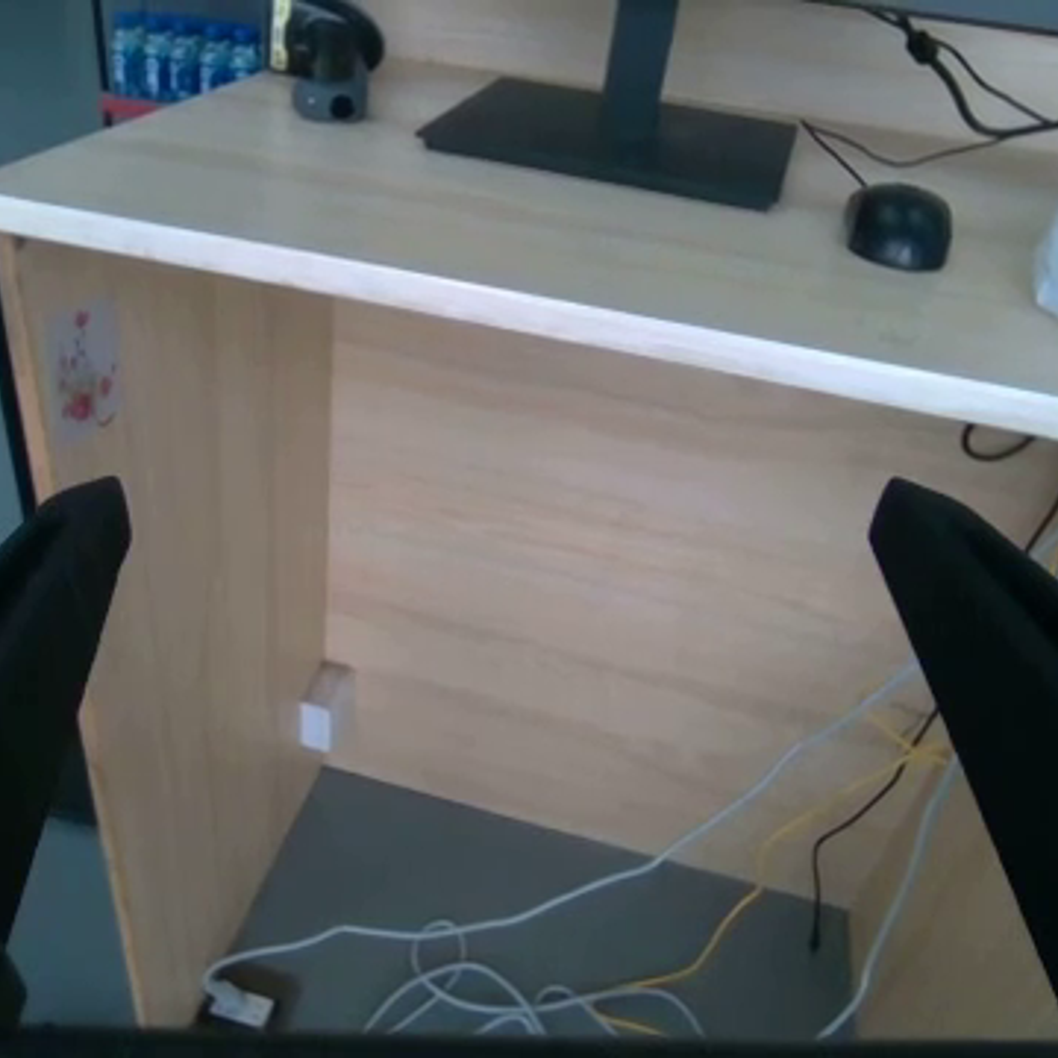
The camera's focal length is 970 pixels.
Q1. Would an on-camera flash light the mouse more strongly than the bottle located at (160, 54)? Answer in JSON.
A1. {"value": "yes"}

Q2. Lowering the maximum range of a depth filter until one of the bottle located at (160, 54) or the mouse is dropped, which goes first? Answer in JSON.
A2. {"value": "the bottle"}

Q3. If this photo were mirrored left to right, would the bottle located at (160, 54) end up on the left half? Answer in JSON.
A3. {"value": "no"}

Q4. Dragging the mouse pointer from the mouse to the bottle located at (160, 54) in this image, which way would it move, right or left? Answer in JSON.
A4. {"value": "left"}

Q5. If the image is revealed gradually from the bottom up, which of the mouse or the bottle located at (160, 54) appears last? Answer in JSON.
A5. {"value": "the bottle"}

